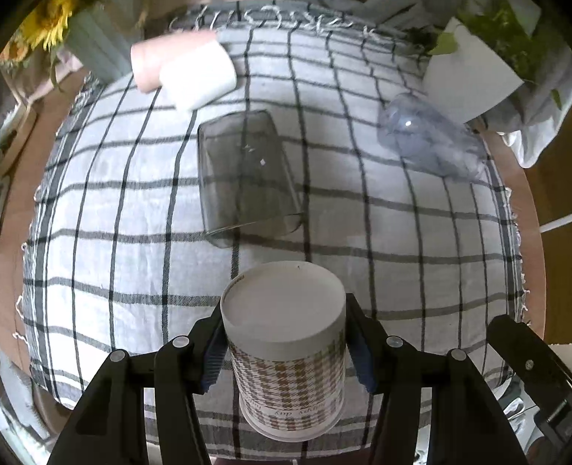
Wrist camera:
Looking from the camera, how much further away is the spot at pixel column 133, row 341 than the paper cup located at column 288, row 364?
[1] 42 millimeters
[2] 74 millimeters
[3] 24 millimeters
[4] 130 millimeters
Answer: [2] 74 millimeters
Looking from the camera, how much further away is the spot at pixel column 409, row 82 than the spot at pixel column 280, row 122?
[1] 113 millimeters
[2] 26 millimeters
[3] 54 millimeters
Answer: [3] 54 millimeters
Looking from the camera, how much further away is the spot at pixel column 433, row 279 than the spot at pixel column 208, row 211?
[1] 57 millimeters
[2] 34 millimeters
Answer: [1] 57 millimeters
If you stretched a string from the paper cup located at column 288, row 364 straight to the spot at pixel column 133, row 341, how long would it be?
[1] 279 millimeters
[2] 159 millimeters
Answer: [2] 159 millimeters
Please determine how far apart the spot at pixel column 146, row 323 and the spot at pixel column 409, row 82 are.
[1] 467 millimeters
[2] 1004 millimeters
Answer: [1] 467 millimeters
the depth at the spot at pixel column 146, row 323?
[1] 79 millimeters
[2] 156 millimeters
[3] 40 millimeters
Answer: [2] 156 millimeters
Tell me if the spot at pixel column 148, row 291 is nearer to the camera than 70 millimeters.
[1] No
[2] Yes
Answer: [1] No
